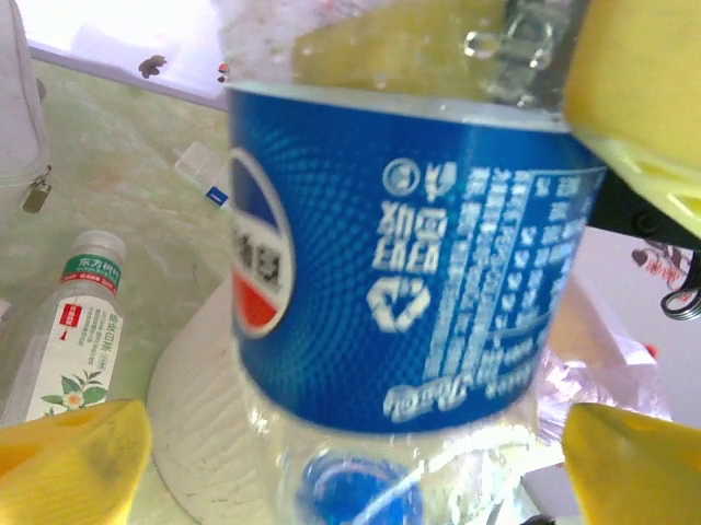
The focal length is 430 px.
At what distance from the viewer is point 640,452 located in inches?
2.67

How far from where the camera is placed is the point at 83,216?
0.412 m

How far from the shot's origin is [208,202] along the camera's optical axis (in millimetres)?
563

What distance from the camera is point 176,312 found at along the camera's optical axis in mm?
428

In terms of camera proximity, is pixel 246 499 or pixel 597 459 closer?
pixel 597 459

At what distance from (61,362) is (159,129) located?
1.308ft

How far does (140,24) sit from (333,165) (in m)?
0.641

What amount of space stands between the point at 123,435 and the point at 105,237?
12.61 inches

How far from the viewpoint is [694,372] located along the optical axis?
0.585 meters

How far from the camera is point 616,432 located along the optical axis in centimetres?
7.4

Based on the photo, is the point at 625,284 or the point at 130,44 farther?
the point at 625,284

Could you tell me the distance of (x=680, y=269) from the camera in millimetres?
592

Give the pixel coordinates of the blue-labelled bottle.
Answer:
(404, 252)

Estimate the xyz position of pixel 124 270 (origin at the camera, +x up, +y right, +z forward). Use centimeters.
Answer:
(-0.8, -21.7, 41.0)

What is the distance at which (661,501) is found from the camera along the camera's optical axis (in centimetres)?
6.5

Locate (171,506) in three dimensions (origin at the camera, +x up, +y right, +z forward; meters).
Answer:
(-0.185, -0.135, 0.321)

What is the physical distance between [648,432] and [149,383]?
37.5 cm

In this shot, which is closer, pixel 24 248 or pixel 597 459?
pixel 597 459
